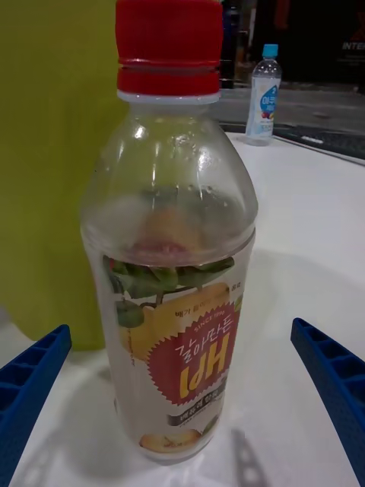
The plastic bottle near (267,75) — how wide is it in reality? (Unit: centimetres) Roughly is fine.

It's about 5 cm across.

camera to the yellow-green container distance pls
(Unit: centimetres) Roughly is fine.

Its depth is about 12 cm.

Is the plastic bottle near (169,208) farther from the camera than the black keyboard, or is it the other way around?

Probably the black keyboard.

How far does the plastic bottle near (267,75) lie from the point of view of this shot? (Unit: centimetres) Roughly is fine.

The depth is 62 cm.

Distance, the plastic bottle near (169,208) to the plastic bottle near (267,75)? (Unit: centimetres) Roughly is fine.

66 cm or so.

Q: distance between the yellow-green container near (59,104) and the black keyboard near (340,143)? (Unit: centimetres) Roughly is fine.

Approximately 72 cm.

